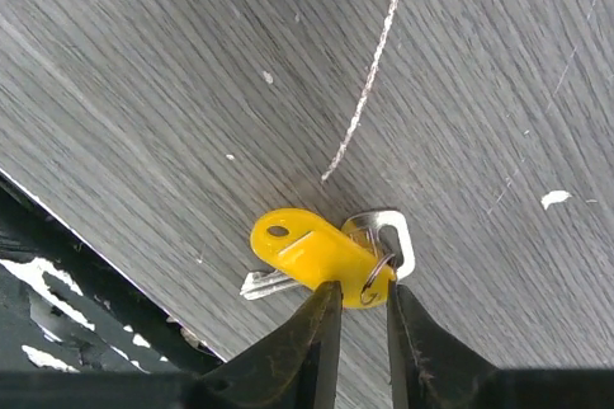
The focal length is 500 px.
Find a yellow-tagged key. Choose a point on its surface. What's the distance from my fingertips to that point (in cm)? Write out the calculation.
Where the fingertips would meet: pixel (362, 294), depth ≈ 14.9 cm
Yellow-tagged key: pixel (293, 240), depth ≈ 13.8 cm
Forward = object depth - fingertip depth = 13.8 - 14.9 = -1.1 cm
Right of the fingertips ≈ -1.9 cm
Down from the fingertips ≈ -1.6 cm
Straight-line distance = √(forward² + right² + down²) = √((-1.1)² + (-1.9)² + (-1.6)²) = 2.7 cm
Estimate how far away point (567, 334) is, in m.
0.18
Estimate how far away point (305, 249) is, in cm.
13.8
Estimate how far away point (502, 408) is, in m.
0.04
